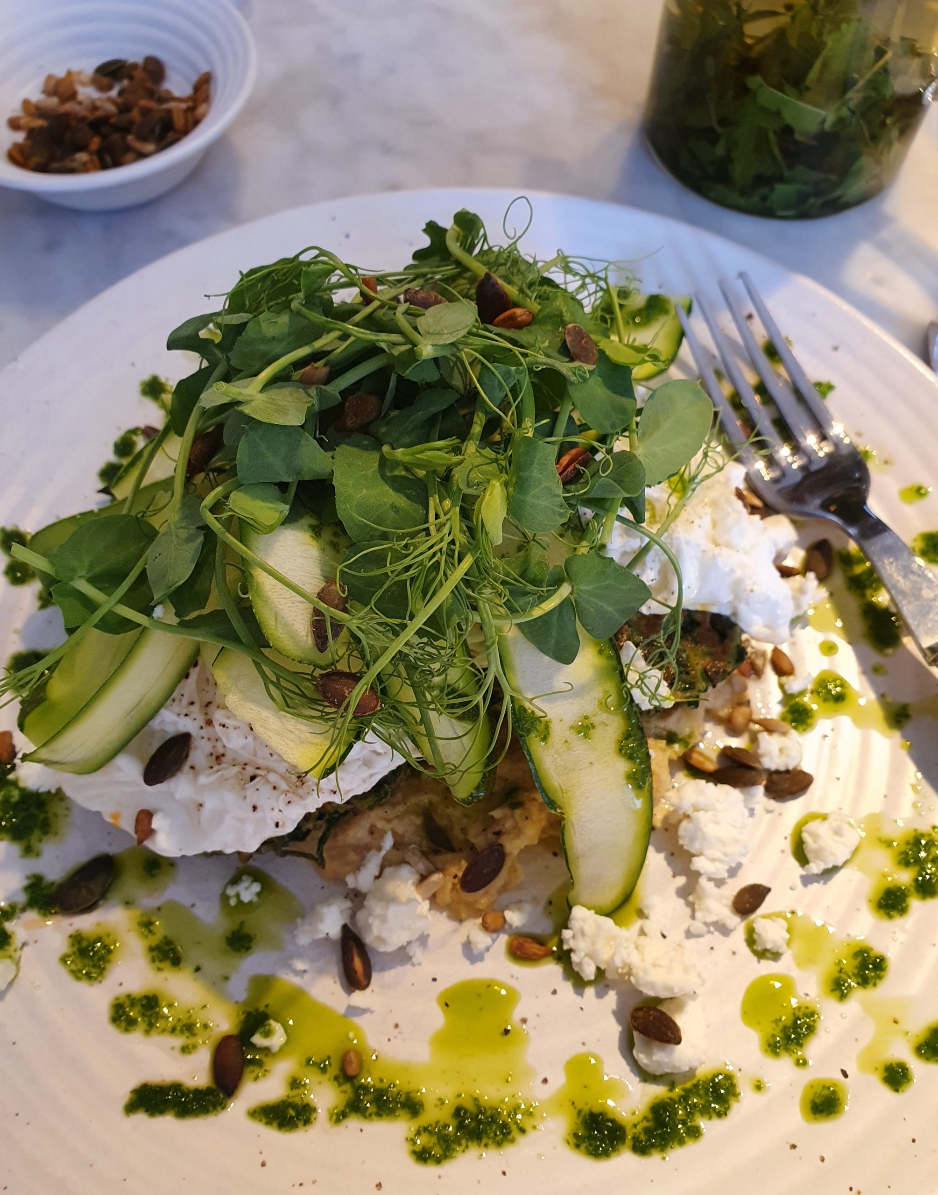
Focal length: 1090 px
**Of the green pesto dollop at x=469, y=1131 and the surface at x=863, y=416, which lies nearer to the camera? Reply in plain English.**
It looks like the green pesto dollop at x=469, y=1131 is nearer.

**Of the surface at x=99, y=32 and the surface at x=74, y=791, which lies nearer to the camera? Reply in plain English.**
It looks like the surface at x=74, y=791 is nearer.

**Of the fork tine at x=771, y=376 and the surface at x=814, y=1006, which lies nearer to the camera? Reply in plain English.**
It looks like the surface at x=814, y=1006 is nearer.

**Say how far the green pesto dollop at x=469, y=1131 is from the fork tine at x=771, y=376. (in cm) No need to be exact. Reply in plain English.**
approx 19 cm

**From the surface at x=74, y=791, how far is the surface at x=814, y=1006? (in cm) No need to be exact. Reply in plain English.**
It's about 16 cm.

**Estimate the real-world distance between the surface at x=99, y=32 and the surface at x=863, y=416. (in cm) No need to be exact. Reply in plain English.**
About 26 cm.

